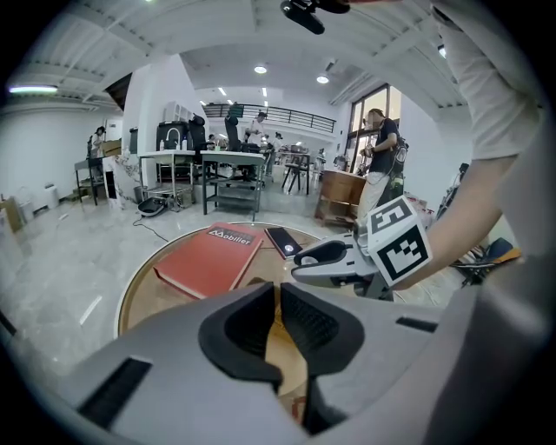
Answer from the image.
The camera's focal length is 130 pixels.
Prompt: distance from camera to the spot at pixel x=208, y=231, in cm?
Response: 36.4cm

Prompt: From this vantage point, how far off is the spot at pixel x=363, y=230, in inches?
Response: 7.0in

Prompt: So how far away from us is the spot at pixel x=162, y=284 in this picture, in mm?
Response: 210mm

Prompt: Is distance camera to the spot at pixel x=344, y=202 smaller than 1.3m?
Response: No

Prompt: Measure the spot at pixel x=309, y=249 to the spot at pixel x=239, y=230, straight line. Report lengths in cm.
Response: 24.0cm

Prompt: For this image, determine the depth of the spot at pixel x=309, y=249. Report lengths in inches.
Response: 9.2in

